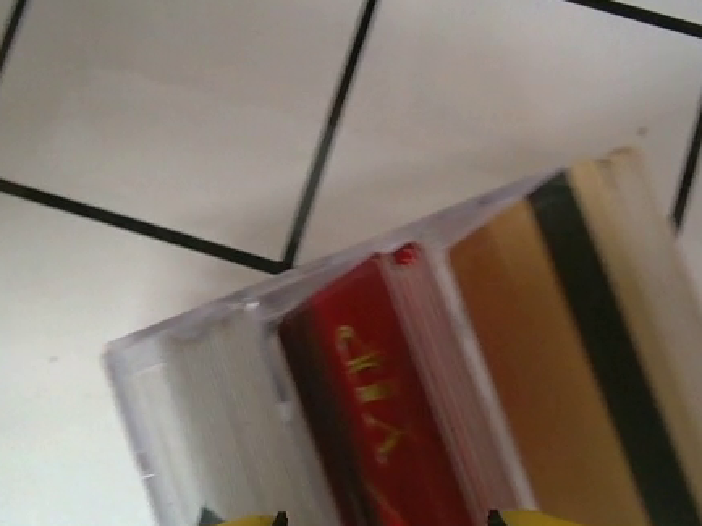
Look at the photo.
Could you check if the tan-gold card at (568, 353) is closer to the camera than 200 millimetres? yes
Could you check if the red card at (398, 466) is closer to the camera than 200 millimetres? yes
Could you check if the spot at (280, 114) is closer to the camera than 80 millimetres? no
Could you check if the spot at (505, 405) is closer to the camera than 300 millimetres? yes
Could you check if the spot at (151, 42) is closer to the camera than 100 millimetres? no
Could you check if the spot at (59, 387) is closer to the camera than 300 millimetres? yes
